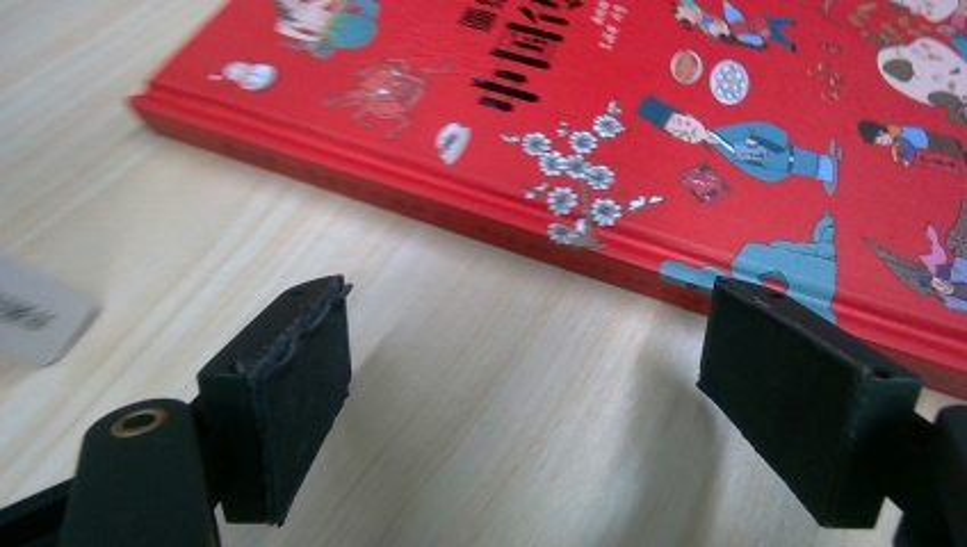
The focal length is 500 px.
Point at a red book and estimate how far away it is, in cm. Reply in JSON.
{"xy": [637, 103], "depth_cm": 13.0}
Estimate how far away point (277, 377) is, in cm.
6.4
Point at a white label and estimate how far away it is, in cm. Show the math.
Pixel: (35, 308)
Endpoints: (11, 359), (51, 279)
Size in the image = √((51 − 11)² + (359 − 279)²) = 89 px
Real size ≈ 1.9 cm
Distance from the camera = focal length × real size / size in the image = 500 × 1.9 / 89 = 10.7 cm
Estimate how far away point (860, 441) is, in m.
0.062
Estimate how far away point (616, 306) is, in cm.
11.5
